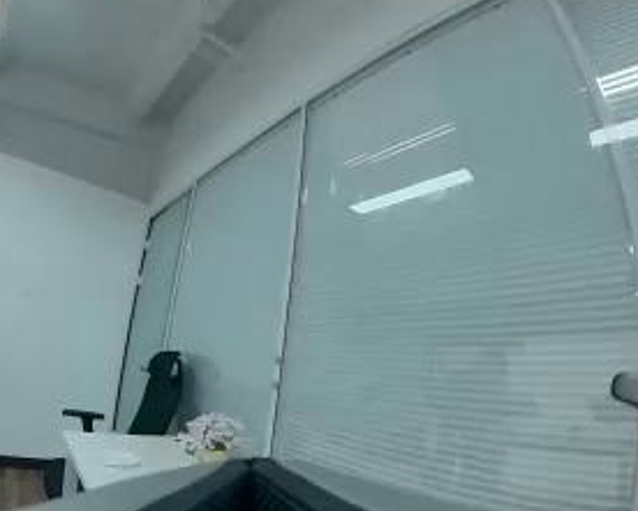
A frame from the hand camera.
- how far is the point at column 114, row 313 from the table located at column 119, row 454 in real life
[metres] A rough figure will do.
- 2.0 m
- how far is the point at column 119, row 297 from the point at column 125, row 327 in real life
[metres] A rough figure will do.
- 0.3 m
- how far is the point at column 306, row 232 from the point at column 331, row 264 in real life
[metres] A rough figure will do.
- 0.2 m
